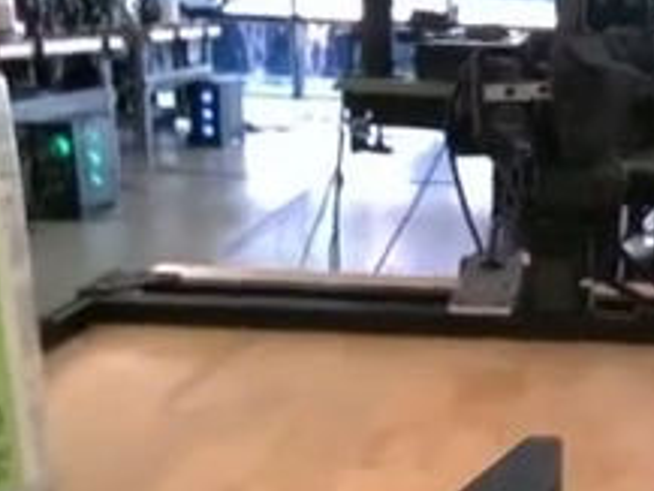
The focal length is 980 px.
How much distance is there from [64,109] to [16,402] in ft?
14.672

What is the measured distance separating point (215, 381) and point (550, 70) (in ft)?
1.006

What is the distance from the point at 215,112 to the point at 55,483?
5406 mm

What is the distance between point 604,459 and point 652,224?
2.392 ft

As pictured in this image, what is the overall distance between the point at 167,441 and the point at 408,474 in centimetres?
14.8

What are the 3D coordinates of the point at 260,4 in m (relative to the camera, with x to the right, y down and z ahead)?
(-0.321, -1.301, 5.632)

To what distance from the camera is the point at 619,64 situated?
53.7 cm

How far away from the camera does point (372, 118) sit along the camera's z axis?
137.7 cm

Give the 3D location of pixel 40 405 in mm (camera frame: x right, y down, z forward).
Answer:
(-138, 81, 536)

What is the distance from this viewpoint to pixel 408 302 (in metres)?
0.809

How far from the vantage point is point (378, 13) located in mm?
1379

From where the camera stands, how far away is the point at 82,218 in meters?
4.723

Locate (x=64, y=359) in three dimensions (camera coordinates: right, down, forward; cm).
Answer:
(-17.6, 8.1, 74.7)

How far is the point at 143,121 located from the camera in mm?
5661

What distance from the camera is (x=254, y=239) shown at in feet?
14.032

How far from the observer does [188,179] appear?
545.2 cm

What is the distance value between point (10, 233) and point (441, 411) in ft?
0.874

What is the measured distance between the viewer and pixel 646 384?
647 mm
